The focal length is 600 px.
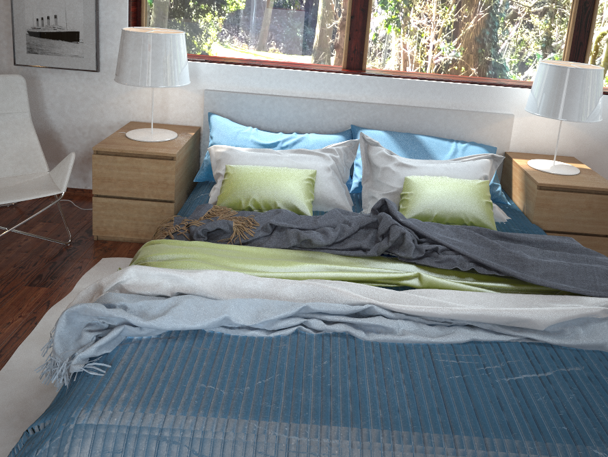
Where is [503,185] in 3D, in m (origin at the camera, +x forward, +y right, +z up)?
(3.59, 1.21, 0.26)

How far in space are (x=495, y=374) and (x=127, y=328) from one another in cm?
113

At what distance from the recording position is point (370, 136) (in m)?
3.41

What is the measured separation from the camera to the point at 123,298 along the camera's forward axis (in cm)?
199

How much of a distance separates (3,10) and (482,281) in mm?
3061

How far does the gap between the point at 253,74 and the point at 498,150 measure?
5.11 ft

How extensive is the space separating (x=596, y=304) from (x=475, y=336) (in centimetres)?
48

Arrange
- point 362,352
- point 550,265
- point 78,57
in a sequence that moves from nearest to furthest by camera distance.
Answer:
point 362,352, point 550,265, point 78,57

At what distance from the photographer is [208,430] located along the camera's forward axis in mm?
1624

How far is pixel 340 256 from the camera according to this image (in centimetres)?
241

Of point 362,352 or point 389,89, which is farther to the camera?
point 389,89

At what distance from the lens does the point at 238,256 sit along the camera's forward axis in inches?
92.2

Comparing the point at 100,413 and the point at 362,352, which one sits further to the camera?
the point at 362,352

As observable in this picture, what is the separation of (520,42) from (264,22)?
1.57m

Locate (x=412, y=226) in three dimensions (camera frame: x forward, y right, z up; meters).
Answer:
(2.48, 0.45, 0.01)

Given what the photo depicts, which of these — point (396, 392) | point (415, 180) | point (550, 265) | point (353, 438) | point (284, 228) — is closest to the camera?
point (353, 438)

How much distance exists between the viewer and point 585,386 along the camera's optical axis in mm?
1880

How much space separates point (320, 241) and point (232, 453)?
996mm

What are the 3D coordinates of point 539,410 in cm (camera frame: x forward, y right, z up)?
(177, 66, -50)

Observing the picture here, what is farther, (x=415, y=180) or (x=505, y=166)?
(x=505, y=166)

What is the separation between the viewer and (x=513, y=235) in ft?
8.31

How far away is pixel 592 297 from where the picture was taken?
7.10ft

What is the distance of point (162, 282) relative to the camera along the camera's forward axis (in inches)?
83.2
